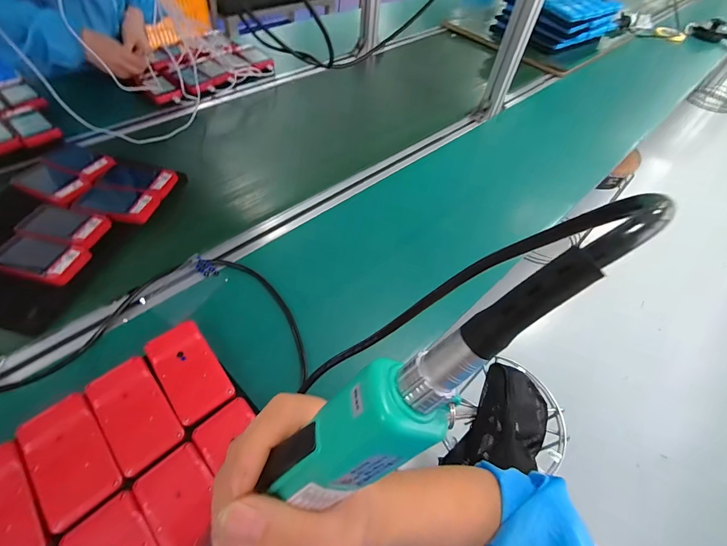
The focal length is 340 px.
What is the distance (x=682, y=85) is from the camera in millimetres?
1217

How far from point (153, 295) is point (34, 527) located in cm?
26.5

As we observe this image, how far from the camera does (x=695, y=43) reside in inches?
55.56

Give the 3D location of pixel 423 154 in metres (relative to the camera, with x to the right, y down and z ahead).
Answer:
(0.133, -0.263, 0.745)

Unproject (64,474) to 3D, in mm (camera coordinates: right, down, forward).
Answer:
(-296, 199, 332)

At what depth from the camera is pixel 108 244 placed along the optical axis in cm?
52.5

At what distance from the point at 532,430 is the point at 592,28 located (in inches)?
52.69

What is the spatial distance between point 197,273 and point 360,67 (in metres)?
0.899

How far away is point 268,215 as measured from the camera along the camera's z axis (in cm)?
63.4

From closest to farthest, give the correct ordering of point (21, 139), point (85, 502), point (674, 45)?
point (85, 502) → point (21, 139) → point (674, 45)

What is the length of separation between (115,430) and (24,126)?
65.4 cm

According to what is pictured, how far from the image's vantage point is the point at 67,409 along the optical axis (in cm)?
36.5

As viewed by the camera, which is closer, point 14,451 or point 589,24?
point 14,451

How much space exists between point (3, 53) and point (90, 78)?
0.678ft

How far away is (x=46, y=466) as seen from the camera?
1.096 feet

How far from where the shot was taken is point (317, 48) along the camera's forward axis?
204.3 cm

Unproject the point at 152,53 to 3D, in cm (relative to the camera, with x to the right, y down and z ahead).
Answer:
(-58.9, -61.3, 93.8)

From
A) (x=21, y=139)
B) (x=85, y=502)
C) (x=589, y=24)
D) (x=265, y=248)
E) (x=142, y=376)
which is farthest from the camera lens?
(x=589, y=24)

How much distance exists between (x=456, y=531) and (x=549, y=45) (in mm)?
1431

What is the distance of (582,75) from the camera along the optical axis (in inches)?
41.88

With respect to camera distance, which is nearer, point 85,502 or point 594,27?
point 85,502

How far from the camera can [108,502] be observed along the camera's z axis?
323 millimetres

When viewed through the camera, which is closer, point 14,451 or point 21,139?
point 14,451
